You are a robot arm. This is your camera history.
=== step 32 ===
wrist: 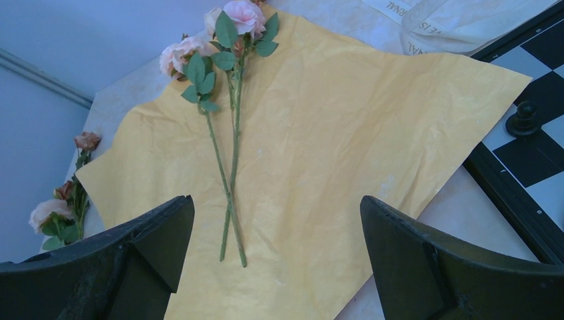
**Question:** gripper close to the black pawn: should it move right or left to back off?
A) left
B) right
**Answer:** A

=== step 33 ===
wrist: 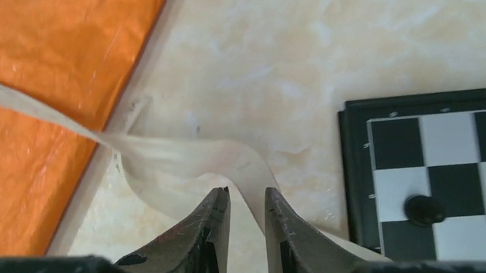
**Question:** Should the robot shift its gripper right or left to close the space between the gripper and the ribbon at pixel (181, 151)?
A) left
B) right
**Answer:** A

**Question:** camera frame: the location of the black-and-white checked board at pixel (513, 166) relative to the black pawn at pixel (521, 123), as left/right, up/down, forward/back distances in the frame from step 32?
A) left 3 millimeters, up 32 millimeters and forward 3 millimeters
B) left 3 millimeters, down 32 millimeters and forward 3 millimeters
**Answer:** B

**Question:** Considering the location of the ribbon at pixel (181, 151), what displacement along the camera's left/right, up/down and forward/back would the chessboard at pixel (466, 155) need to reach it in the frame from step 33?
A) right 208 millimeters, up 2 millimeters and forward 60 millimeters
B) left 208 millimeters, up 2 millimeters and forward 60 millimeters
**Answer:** B

